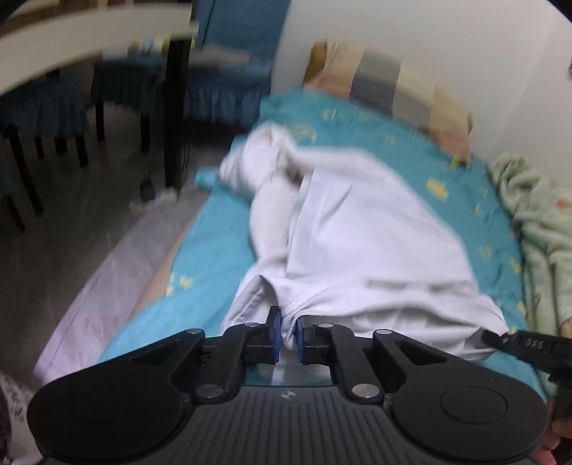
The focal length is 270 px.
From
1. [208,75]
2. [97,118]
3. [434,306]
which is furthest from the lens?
[97,118]

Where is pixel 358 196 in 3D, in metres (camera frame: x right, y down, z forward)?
(0.071, -0.055, 0.263)

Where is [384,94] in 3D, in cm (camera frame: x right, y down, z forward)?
(36.7, -59.7, 84.6)

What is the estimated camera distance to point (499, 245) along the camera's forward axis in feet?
1.697

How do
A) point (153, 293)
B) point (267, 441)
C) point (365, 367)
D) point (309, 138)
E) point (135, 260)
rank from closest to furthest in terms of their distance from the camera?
point (267, 441)
point (365, 367)
point (153, 293)
point (309, 138)
point (135, 260)

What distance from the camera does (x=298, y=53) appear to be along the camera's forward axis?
1065 millimetres

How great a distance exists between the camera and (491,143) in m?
1.116

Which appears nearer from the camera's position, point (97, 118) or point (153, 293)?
point (153, 293)

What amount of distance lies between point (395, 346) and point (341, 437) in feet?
0.153

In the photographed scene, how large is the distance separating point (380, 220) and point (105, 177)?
1.077 m

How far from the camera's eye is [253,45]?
1.012 meters

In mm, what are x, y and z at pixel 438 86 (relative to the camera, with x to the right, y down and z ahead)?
(676, -743, 894)

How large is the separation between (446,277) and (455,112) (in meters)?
1.112

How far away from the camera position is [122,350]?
184 mm

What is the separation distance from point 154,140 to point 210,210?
3.467 ft

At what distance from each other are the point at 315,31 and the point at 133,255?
4.131 ft

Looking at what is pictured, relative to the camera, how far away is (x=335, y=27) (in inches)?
36.58

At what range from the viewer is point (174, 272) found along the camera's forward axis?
0.252 metres

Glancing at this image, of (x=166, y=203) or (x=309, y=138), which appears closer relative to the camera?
(x=309, y=138)

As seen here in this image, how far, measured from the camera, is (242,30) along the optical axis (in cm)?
94.9

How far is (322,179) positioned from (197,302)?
0.168 m

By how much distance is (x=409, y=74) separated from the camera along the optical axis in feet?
2.853
